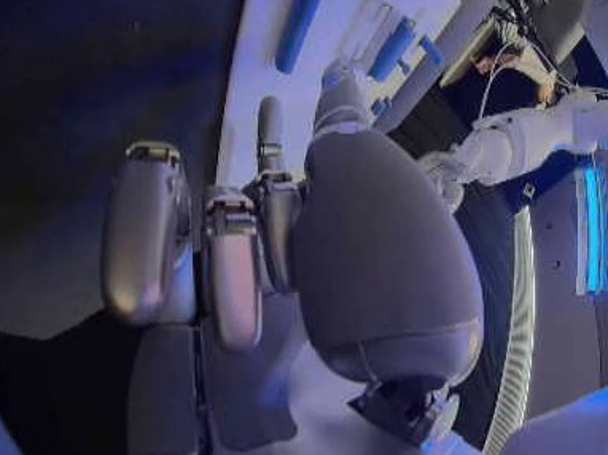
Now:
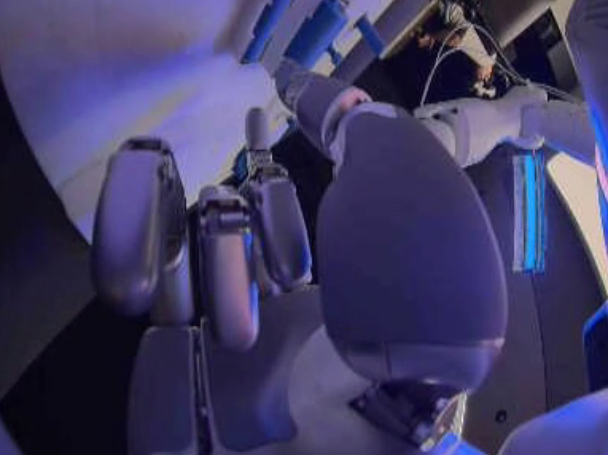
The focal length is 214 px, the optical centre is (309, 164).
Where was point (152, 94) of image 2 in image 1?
[296, 70]
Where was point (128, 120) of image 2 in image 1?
[279, 83]
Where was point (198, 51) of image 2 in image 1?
[326, 48]
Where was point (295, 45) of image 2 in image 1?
[378, 56]
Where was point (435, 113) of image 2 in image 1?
[492, 124]
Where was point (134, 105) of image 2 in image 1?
[285, 74]
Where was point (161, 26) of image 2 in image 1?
[314, 26]
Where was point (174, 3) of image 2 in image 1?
[323, 15]
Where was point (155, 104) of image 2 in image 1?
[295, 78]
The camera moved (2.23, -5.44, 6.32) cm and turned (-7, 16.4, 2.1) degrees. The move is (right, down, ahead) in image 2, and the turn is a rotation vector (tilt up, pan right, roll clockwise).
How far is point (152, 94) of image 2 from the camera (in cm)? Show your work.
Match in image 1: (296, 70)
Lens distortion: too large to triangulate
Depth by eye ≈ 9.5 cm
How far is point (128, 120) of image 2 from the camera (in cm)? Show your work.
Match in image 1: (279, 83)
Lens distortion: too large to triangulate
Depth by eye ≈ 9.1 cm
